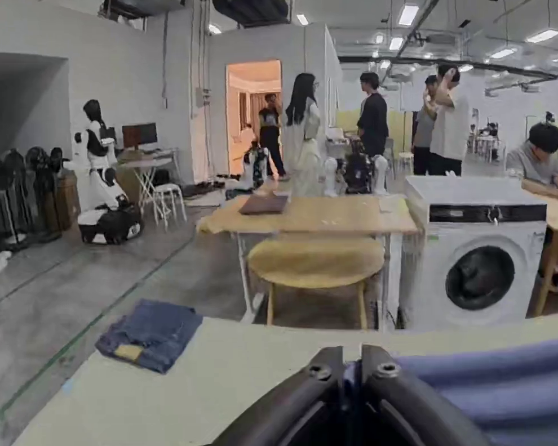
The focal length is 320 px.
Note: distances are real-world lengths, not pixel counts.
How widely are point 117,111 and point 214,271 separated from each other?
3.687 meters

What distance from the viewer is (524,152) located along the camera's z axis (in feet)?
5.611

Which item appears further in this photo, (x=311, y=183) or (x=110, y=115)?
(x=110, y=115)

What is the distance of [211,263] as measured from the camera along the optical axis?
281.4 centimetres

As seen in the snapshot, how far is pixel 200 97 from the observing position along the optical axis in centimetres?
581.9

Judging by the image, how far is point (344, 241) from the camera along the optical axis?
1.927m

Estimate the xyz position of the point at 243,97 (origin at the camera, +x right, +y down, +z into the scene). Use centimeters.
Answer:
(-82.0, -264.4, 650.3)

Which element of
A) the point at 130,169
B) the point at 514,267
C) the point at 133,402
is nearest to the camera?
the point at 133,402

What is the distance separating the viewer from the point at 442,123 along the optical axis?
2.528 metres

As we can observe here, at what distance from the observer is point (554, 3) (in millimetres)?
3984

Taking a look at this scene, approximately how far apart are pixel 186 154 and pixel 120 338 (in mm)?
5341

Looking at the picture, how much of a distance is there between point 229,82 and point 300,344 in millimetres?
6180

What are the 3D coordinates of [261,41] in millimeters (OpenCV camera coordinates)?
(-474, -3490, 5632)

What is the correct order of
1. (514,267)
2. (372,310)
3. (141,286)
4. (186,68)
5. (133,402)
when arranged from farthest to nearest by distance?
(186,68)
(141,286)
(372,310)
(514,267)
(133,402)

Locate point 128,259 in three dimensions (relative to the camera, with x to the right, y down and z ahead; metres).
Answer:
(-1.472, 0.360, 2.938)

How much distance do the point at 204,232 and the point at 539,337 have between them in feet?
4.348

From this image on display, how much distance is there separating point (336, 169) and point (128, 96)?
164.85 inches

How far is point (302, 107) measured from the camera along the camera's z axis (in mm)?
2665

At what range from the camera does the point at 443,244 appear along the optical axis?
1194 millimetres

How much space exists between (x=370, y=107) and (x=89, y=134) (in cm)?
293.2

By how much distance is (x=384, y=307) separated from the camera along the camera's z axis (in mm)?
1647

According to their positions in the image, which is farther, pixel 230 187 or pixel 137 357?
pixel 230 187

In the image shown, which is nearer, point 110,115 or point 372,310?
point 372,310
